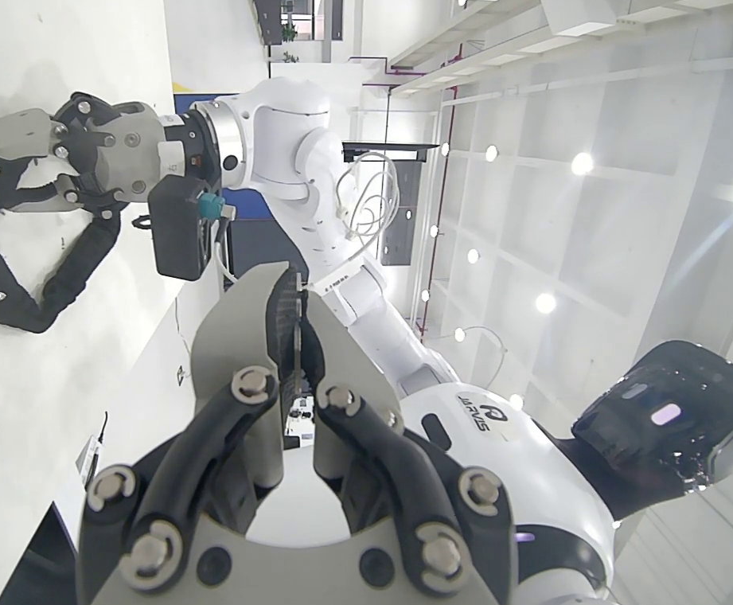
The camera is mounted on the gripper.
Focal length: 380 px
> Pick the farther one: pixel x=269, y=574 or pixel x=528, y=166.
pixel x=528, y=166
> Compared to pixel x=259, y=102, how much farther from the lens is pixel x=103, y=85 in metres? Just the number.
0.1
> Which of pixel x=616, y=275 and pixel x=516, y=79 is at the greater distance from the camera?
pixel x=516, y=79
> How far off is pixel x=103, y=85 from pixel x=528, y=166 in metres? Just the number.
5.5
> What's the distance from my viewpoint to pixel x=614, y=155 in metres? Just the number.
4.0
